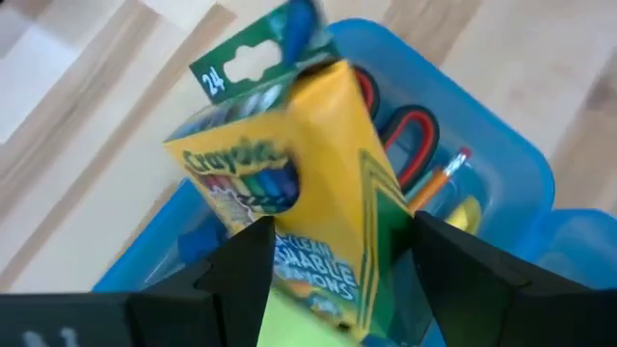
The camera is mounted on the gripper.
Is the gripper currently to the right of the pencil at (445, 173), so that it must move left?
no
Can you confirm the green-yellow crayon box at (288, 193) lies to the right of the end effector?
no
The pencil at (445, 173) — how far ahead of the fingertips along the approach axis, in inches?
Roughly 2.7 in ahead of the tips.
